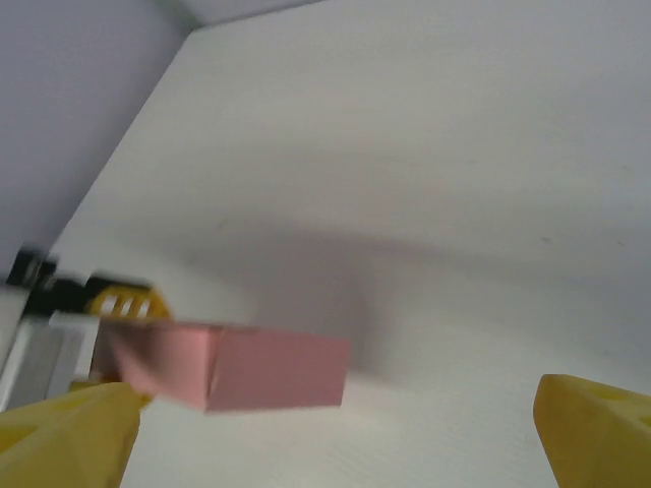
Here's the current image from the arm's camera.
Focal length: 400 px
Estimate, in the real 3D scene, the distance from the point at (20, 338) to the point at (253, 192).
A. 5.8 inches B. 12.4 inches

B. 12.4 inches

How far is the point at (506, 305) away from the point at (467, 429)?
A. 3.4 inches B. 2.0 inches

A. 3.4 inches

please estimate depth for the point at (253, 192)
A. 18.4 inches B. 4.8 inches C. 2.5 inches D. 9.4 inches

A. 18.4 inches

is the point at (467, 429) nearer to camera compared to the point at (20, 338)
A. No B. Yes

A. No

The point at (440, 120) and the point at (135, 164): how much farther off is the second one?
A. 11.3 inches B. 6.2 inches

A. 11.3 inches

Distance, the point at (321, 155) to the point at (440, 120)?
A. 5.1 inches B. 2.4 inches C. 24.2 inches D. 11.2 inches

A. 5.1 inches

